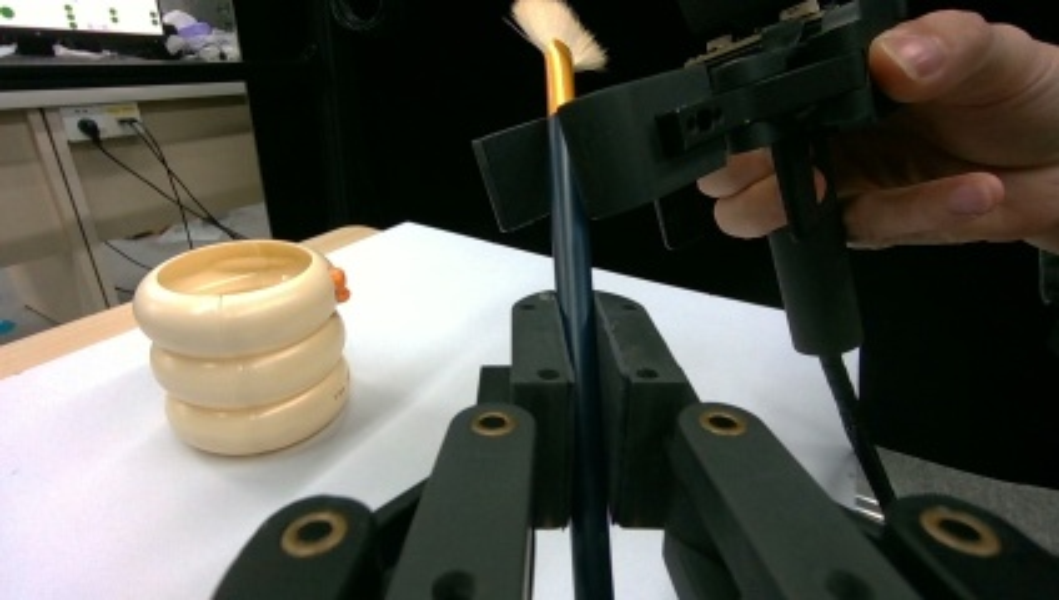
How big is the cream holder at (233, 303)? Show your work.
Physical size ≈ 12.8 cm
Opposite edges: (231, 244), (261, 450)
Size in pixels = √((261 − 231)² + (450 − 244)²) = 208 px
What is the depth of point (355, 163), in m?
1.388
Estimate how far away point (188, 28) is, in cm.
167.6
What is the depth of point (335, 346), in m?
0.319
